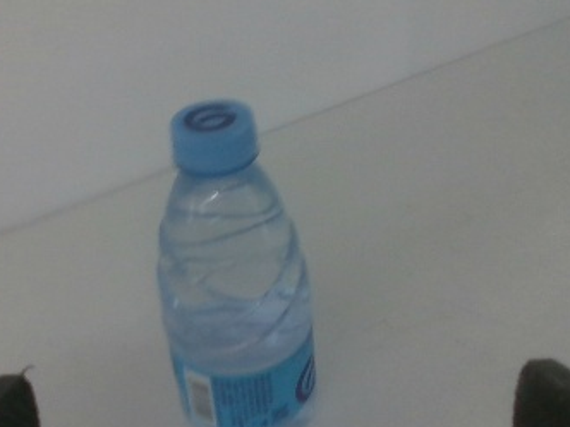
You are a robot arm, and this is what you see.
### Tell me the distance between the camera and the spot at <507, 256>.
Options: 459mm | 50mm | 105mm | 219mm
459mm

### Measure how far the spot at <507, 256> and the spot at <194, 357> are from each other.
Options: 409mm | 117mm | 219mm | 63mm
219mm

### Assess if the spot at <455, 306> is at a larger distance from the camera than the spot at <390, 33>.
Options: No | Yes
No

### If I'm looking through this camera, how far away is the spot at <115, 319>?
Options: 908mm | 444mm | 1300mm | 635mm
444mm

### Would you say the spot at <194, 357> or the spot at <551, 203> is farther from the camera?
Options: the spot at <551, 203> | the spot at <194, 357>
the spot at <551, 203>

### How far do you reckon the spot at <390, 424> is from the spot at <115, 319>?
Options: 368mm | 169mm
169mm

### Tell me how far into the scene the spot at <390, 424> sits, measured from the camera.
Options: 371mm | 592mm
371mm

